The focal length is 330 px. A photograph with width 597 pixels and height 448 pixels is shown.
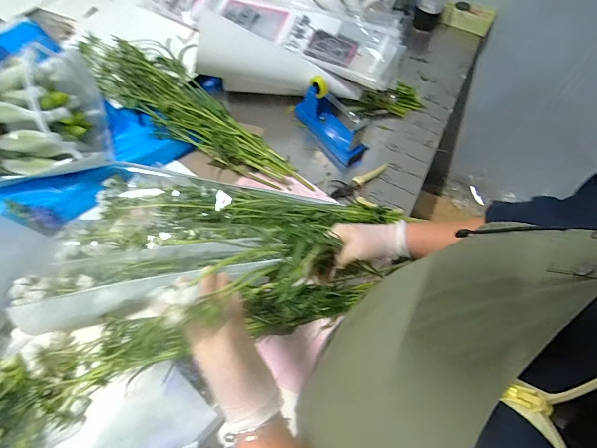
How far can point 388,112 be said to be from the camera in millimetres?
789

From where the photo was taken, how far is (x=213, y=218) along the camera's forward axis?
2.142 ft

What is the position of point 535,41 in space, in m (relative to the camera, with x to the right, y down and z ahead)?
(0.605, -0.465, 0.847)

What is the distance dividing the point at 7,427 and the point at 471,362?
0.623 m

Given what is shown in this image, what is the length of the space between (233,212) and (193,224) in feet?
0.259

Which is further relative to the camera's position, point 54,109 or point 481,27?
point 481,27

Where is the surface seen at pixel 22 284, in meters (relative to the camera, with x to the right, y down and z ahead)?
(-0.449, 0.098, 0.545)

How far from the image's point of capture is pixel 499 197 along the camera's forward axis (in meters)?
1.277

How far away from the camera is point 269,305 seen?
569 millimetres

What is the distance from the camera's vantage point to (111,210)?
2.137 feet

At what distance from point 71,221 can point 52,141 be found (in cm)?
15.3

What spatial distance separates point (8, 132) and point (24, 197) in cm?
12.7

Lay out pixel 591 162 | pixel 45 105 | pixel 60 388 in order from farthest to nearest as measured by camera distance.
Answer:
pixel 591 162
pixel 45 105
pixel 60 388

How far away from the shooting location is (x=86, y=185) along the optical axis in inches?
26.85

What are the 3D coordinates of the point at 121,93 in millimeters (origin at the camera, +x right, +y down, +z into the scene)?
(-393, -289, 742)

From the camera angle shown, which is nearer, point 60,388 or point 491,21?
point 60,388

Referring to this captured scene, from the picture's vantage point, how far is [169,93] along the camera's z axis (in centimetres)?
73.3

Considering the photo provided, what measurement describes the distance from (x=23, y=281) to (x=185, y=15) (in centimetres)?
70.6

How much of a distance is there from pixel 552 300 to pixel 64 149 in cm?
72.4

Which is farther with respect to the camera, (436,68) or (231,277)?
(436,68)

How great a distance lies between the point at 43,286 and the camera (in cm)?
54.9

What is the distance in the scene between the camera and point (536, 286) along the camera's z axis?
0.191m

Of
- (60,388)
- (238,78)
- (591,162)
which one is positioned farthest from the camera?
(591,162)
